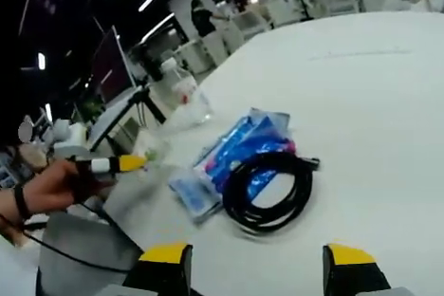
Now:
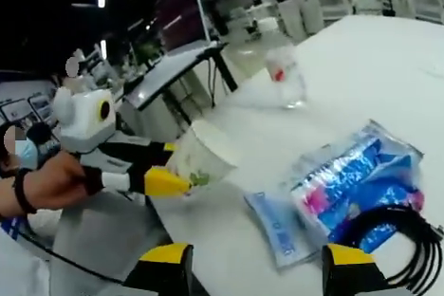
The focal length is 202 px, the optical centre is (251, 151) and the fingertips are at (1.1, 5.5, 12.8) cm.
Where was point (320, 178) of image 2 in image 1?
[212, 154]
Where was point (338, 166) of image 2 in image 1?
[223, 142]
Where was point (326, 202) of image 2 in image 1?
[214, 165]
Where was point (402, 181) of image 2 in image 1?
[273, 137]
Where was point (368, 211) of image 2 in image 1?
[245, 160]
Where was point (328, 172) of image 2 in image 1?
[217, 148]
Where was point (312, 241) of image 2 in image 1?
[213, 197]
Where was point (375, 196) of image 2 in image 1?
[251, 151]
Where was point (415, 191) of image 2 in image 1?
[285, 141]
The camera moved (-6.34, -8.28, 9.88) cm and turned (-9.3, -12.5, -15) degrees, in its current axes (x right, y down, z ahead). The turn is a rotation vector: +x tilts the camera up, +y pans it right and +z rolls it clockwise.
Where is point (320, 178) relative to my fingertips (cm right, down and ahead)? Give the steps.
Same point in image 1: (212, 154)
Lens distortion: small
With the camera's turn undone = (212, 154) rotated by (9.3, 12.5, 15) degrees = (261, 117)
Shift in y = 117 − 178 = -61 px
Pixels from centre = 117 − 151 = -34 px
Depth = (focal length × move down − pixels from centre × move ahead) / shift = (202 × (-8.28) − (-34) × 9.88) / (-61) = (-1672.56 − (-335.92)) / (-61) = -1336.64 / (-61) = 21.9 cm
Right of the camera ≈ 7.8 cm
Down from the camera ≈ 3.1 cm
From the fingertips = (right, down, depth) − fingertips = (7.8, 3.1, 21.9) − (1.1, 5.5, 12.8) = (6.7, -2.4, 9.1) cm
Between the fingers? no
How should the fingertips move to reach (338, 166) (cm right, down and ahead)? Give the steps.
Same point in image 1: (223, 142)
Lens distortion: too large to triangulate
Depth ≈ 21.4 cm
Right of the camera ≈ 9.9 cm
Down from the camera ≈ 1.7 cm
From the fingertips = (right, down, depth) − fingertips = (9.9, 1.7, 21.4) − (1.1, 5.5, 12.8) = (8.8, -3.8, 8.6) cm
Between the fingers? no
